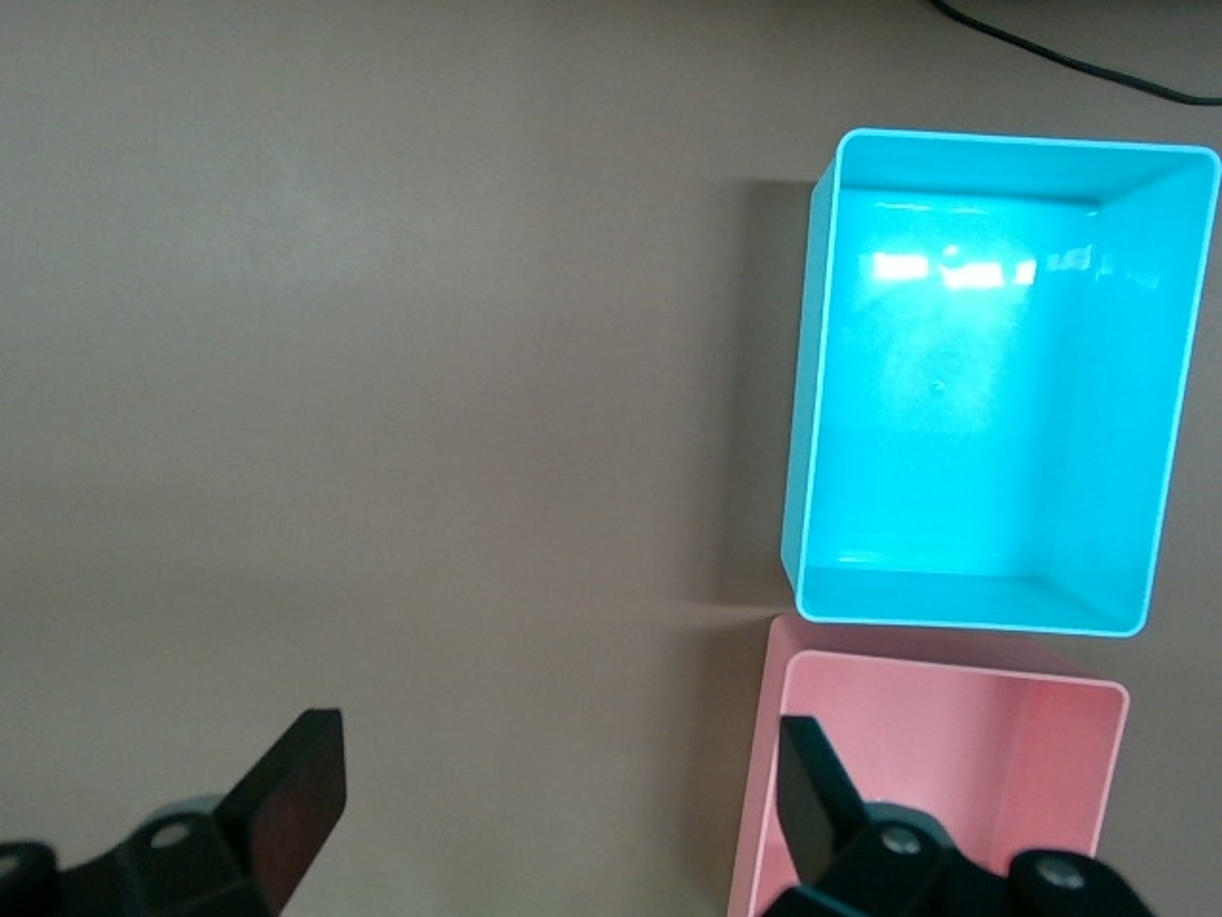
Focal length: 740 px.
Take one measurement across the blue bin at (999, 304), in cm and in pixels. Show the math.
Actual size ~ 31.9 cm
Edge pixels: (977, 627), (1019, 138)
Size in the image = sqrt((1019 - 977)**2 + (627 - 138)**2) = 491 px
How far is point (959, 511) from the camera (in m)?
0.593
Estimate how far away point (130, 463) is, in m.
0.598
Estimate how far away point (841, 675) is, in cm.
60.7
